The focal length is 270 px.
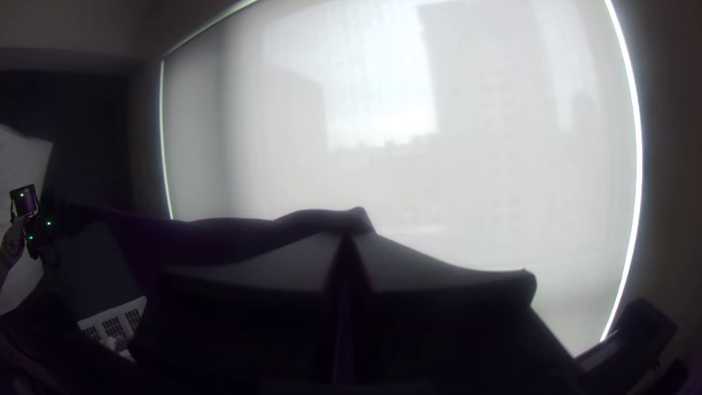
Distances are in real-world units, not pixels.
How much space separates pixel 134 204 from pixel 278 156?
127.0cm

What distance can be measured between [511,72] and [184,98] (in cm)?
125.8

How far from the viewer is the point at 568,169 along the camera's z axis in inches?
21.20

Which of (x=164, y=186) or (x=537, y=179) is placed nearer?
(x=537, y=179)

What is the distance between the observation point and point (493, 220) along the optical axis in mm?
642

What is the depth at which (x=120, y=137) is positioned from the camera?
1.186 metres

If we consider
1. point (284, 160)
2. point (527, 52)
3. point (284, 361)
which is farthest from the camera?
point (284, 160)

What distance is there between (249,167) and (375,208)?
1.514 ft

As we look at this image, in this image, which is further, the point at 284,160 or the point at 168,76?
the point at 168,76

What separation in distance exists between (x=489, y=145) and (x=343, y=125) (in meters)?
0.402

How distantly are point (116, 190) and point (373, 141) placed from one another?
1.562 metres

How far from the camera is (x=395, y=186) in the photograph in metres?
0.722

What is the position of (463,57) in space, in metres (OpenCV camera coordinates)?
(0.296, -0.356, 0.589)

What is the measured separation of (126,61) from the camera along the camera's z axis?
44.29 inches

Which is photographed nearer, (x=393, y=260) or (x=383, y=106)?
(x=393, y=260)

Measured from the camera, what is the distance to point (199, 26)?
0.892 meters

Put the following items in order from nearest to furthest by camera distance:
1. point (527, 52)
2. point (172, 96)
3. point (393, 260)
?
point (393, 260), point (527, 52), point (172, 96)

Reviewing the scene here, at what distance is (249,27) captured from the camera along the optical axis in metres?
0.807

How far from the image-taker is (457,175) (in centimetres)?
65.7

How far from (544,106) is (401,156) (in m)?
0.417

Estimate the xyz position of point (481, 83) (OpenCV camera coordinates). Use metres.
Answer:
(0.336, -0.282, 0.587)

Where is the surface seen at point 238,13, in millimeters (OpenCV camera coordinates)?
(-454, -712, 818)

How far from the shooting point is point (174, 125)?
3.430 feet
